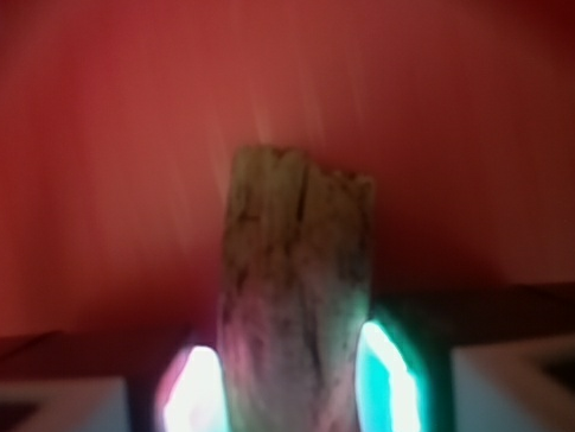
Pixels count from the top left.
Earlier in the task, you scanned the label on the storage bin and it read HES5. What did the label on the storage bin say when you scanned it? The storage bin's label read HES5.
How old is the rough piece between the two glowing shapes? Can't tell from the photo
Distance of the point at (71, 102) from camera < 0.051 m? Answer in JSON. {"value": false}
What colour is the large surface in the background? Red
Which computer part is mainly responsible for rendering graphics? The GPU, or graphics processor
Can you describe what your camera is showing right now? A rough, weathered piece that looks like wood stands upright near the middle, between two brightly glowing shapes at the bottom edge. Behind it is a plain, blurry red surface, and the lower corners are dark with some greyish parts.
